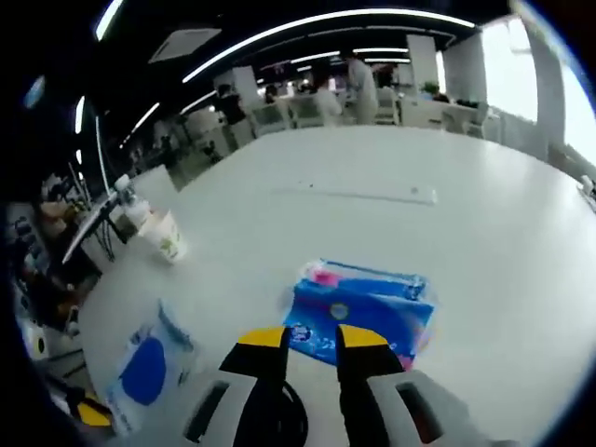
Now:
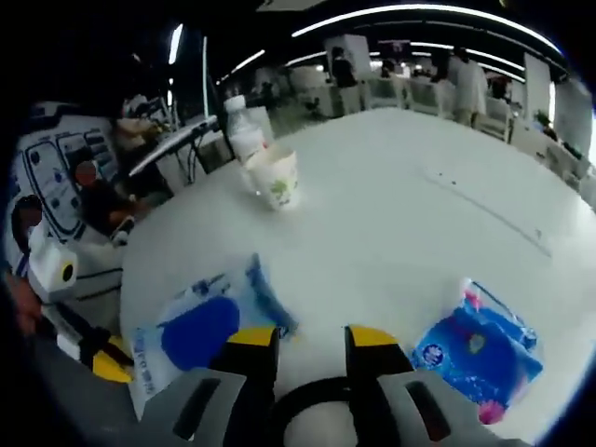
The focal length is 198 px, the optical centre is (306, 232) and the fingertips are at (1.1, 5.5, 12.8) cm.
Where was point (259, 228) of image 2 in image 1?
[163, 281]
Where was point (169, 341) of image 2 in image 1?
[129, 386]
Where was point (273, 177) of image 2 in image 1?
[159, 237]
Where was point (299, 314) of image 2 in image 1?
[197, 335]
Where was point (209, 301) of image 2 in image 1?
[142, 344]
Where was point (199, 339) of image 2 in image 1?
[145, 374]
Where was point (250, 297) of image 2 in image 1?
[164, 332]
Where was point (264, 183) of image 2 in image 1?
[156, 244]
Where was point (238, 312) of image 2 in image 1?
[162, 345]
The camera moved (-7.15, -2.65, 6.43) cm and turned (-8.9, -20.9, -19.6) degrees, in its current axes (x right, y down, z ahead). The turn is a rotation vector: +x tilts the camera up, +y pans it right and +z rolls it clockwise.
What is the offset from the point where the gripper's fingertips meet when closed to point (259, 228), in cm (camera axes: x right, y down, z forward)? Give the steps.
In image 1: (163, 281)
Lens distortion: noticeable, but triangulation still works here
With the camera's turn undone = (163, 281) rotated by (8.9, 20.9, 19.6) degrees = (251, 213)
Parallax in y = 213 − 228 = -15 px
Pixels from centre = 213 − 232 = -19 px
Depth = (focal length × move down − pixels from centre × move ahead) ÷ parallax = (198 × (-2.65) − (-19) × 6.43) ÷ (-15) = (-524.7 − (-122.17)) ÷ (-15) = -402.53 ÷ (-15) = 26.8 cm
Right of the camera ≈ -6.6 cm
Down from the camera ≈ -0.6 cm
Offset = (right, down, depth) − fingertips = (-6.6, -0.6, 26.8) − (1.1, 5.5, 12.8) = (-7.7, -6.1, 14.0) cm
If I closed now, would that point be between the fingertips? no
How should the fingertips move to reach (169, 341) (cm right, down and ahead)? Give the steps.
In image 1: (129, 386)
Lens distortion: too large to triangulate
Estimated depth ≈ 15.5 cm
Right of the camera ≈ -15.2 cm
Down from the camera ≈ 12.0 cm
Offset = (right, down, depth) − fingertips = (-15.2, 12.0, 15.5) − (1.1, 5.5, 12.8) = (-16.3, 6.5, 2.7) cm
If I closed now, would that point be between the fingertips? no
